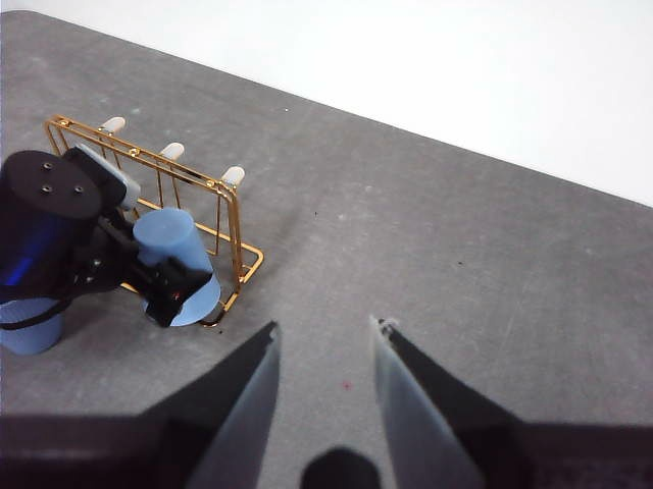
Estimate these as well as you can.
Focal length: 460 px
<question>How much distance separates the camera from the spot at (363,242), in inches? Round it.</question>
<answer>Approximately 26 inches.</answer>
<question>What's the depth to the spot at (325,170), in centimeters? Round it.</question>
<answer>About 74 centimeters from the camera.</answer>
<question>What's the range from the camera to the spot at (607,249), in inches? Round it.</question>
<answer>Around 28 inches.</answer>
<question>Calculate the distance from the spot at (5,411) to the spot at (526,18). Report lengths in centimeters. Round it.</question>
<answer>80 centimeters</answer>
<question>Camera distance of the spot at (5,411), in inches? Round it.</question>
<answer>Its depth is about 17 inches.</answer>
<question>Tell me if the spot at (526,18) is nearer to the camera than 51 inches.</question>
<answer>Yes.</answer>
